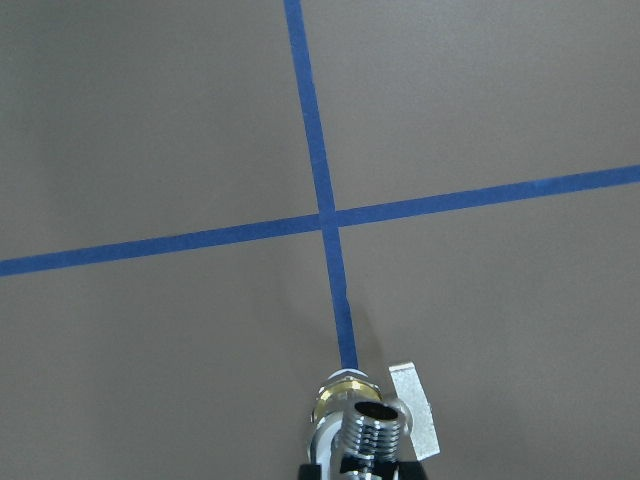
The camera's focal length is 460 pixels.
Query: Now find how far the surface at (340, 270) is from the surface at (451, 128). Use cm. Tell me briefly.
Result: The Euclidean distance from the surface at (451, 128) to the surface at (340, 270) measures 10.7 cm.
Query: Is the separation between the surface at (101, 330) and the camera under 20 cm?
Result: No
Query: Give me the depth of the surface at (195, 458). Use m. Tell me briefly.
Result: Measured from the camera, the surface at (195, 458) is 0.285 m away.
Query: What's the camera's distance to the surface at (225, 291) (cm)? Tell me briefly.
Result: The camera sees the surface at (225, 291) at a depth of 28.3 cm.
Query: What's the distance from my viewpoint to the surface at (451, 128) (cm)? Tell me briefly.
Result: The camera sees the surface at (451, 128) at a depth of 27.4 cm.
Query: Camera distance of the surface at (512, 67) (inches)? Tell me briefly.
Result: In this image, the depth of the surface at (512, 67) is roughly 10.7 in.
